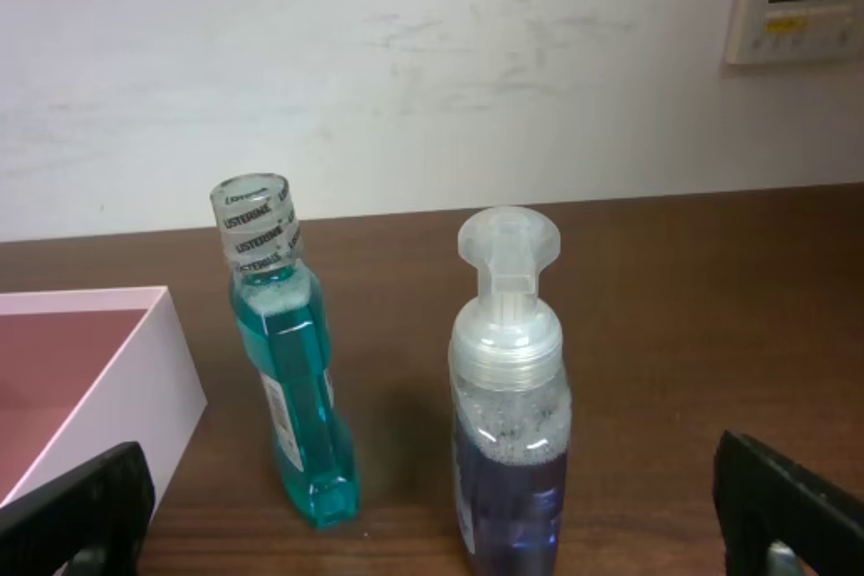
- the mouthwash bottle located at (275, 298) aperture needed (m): 0.034
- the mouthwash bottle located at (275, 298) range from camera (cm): 21.8
